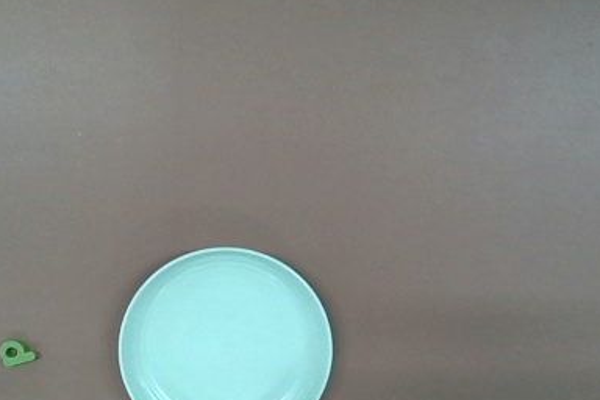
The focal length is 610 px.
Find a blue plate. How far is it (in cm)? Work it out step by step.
Position in the image: (225, 335)
Edges: (119, 350), (332, 350)
Apparent span = 332 − 119 = 213 px
True span ≈ 19.8 cm
Distance from the camera = focal length × true span / apparent span = 610 × 19.8 / 213 = 56.7 cm
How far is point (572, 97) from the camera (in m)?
0.552
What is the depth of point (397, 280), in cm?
57.8
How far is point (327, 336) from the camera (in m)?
0.562
